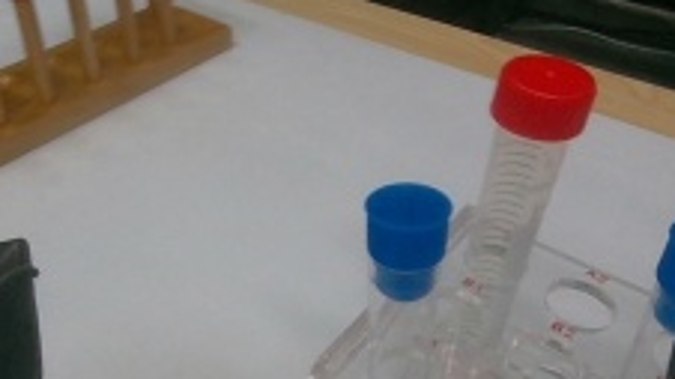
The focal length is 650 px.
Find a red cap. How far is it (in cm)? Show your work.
Location: (545, 96)
Endpoints: (500, 83), (585, 112)
Size in pixels = √((585 − 500)² + (112 − 83)²) = 90 px
Actual size ≈ 1.9 cm
Depth = focal length × actual size ÷ size in pixels = 650 × 1.9 ÷ 90 = 13.7 cm
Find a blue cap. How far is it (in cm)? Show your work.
Location: (407, 207)
Endpoints: (407, 183), (407, 299)
Size in pixels = 299 − 183 = 116 px
Actual size ≈ 2.3 cm
Depth = focal length × actual size ÷ size in pixels = 650 × 2.3 ÷ 116 = 12.9 cm
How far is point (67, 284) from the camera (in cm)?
27.0
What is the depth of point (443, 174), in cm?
32.4
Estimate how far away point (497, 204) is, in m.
0.160
